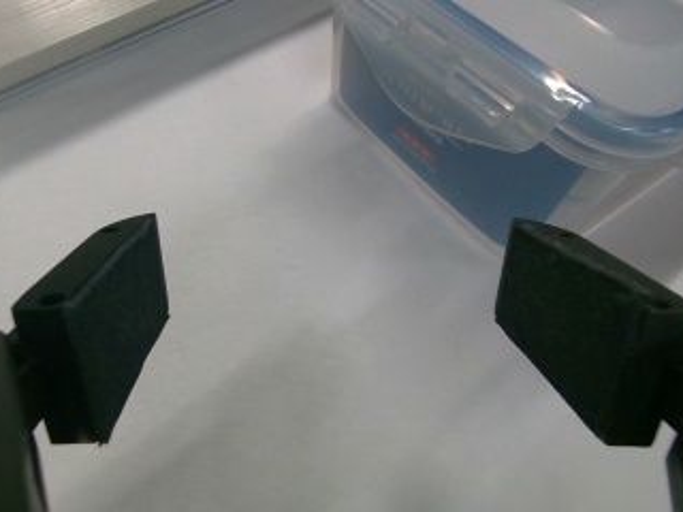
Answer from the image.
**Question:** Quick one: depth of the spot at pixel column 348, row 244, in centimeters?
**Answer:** 16.3

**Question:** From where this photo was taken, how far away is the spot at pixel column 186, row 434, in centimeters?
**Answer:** 12.6

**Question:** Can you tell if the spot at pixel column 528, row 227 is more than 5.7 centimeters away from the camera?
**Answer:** yes

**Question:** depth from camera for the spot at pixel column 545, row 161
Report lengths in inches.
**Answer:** 5.1

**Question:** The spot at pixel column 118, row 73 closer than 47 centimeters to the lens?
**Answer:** yes

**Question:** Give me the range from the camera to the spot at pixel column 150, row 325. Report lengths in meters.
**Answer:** 0.095

